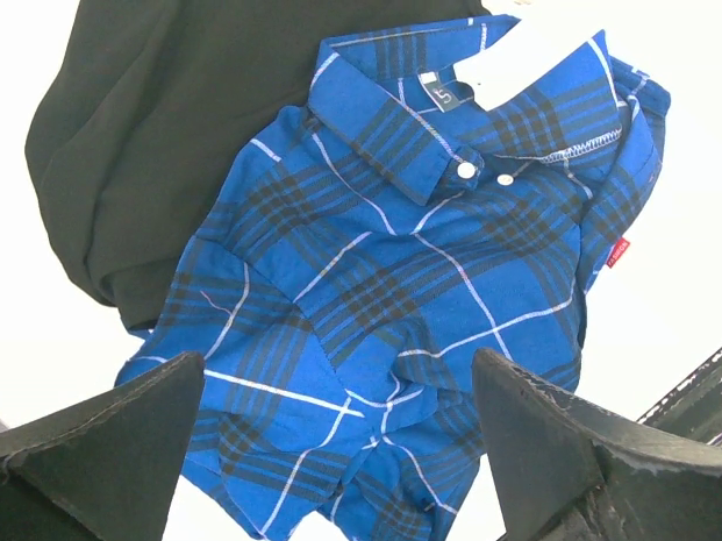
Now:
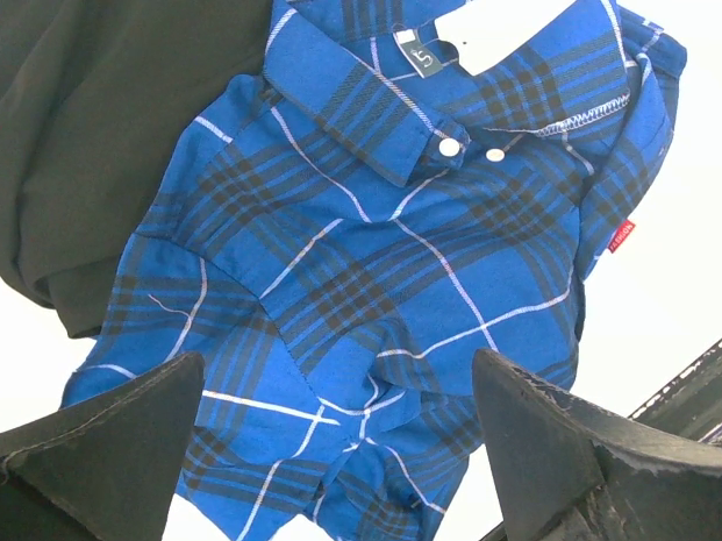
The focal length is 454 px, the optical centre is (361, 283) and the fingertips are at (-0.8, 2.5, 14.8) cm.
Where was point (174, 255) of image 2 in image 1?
[224, 258]
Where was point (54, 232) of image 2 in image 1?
[123, 234]
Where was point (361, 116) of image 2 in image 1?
[390, 143]
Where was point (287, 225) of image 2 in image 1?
[321, 236]
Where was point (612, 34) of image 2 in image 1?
[605, 79]
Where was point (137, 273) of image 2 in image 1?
[193, 271]
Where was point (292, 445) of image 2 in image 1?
[320, 434]
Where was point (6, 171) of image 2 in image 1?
[88, 181]
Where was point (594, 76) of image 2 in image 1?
[591, 113]
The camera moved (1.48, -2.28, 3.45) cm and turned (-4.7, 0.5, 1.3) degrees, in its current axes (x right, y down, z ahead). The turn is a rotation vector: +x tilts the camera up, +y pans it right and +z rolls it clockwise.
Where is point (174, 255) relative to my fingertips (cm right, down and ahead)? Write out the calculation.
Same point in image 1: (224, 258)
Lens distortion: small
Corrected for the turn = (224, 258) rotated by (4.7, -0.5, -1.3) degrees = (218, 223)
Shift in x = 218 - 174 = 44 px
Pixels from centre = 218 - 361 = -143 px
Depth = (focal length * move right - pixels from centre * move ahead) / shift = (454 * 1.48 - (-143) * 3.45) / 44 = (671.92 - (-493.35)) / 44 = 1165.27 / 44 = 26.5 cm
Right of the camera = (x - centre x) * depth / focal length = (174 - 361) * 26.5 / 454 = -10.9 cm
Down from the camera = (y - centre y) * depth / focal length = (255 - 283) * 26.5 / 454 = -1.6 cm
From the fingertips = (right, down, depth) - fingertips = (-10.9, -1.6, 26.5) - (-0.8, 2.5, 14.8) = (-10.1, -4.1, 11.7) cm
Would the fingertips close on that exact spot? no
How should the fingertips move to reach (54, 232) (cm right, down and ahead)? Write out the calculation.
Same point in image 1: (123, 234)
Lens distortion: small
Corrected for the turn = (123, 234) rotated by (4.7, -0.5, -1.3) degrees = (114, 201)
Shift in x = 114 - 54 = 60 px
Pixels from centre = 114 - 361 = -247 px
Depth = (focal length * move right - pixels from centre * move ahead) / shift = (454 * 1.48 - (-247) * 3.45) / 60 = (671.92 - (-852.15)) / 60 = 1524.07 / 60 = 25.4 cm
Right of the camera ~ -17.5 cm
Down from the camera ~ -2.9 cm
From the fingertips = (right, down, depth) - fingertips = (-17.5, -2.9, 25.4) - (-0.8, 2.5, 14.8) = (-16.7, -5.4, 10.6) cm
Would the fingertips close on that exact spot? no
